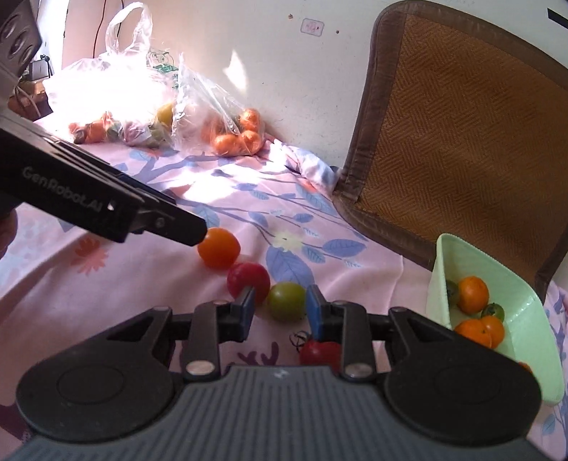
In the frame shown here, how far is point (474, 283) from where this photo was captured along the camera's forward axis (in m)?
0.212

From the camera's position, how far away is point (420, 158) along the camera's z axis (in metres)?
0.302

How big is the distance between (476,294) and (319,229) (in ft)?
0.580

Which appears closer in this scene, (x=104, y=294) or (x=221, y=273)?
(x=104, y=294)

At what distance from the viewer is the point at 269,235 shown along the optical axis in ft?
0.792

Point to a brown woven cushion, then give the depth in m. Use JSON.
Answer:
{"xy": [465, 134], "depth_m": 0.259}

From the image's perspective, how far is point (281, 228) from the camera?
0.255 m

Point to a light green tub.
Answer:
(518, 321)

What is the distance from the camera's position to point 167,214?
0.379ft

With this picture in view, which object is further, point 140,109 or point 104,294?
point 140,109

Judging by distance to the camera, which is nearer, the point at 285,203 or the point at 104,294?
the point at 104,294

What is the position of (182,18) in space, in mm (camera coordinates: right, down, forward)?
(-189, -401, 358)

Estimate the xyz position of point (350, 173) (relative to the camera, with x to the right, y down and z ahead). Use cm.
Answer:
(9.3, -8.0, 36.0)

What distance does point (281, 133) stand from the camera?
399 mm

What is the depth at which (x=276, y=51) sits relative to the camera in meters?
0.334

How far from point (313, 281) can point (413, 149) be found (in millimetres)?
223

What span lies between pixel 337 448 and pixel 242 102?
1.472ft

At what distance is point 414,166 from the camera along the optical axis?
312 mm

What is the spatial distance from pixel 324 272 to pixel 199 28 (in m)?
0.457
